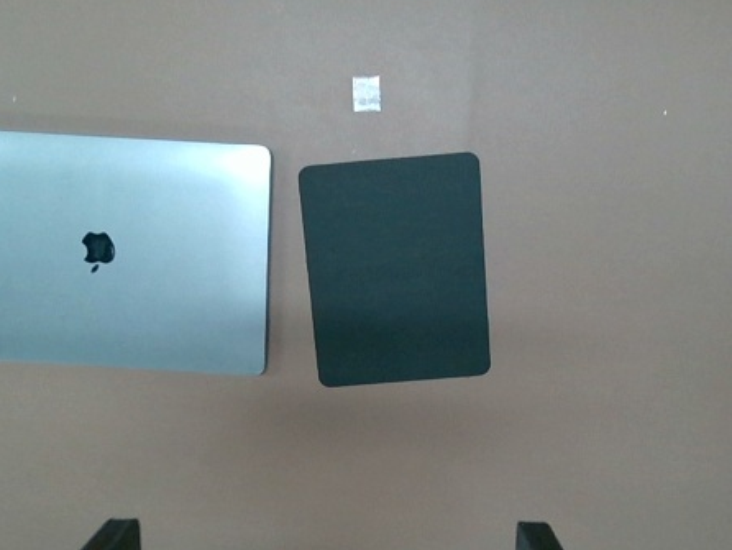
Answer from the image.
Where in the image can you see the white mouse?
I can't find the white mouse in this picture.

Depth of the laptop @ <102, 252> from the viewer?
The depth is 57.8 cm.

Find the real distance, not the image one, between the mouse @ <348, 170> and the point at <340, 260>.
This image doesn't seem to have a mouse in it.

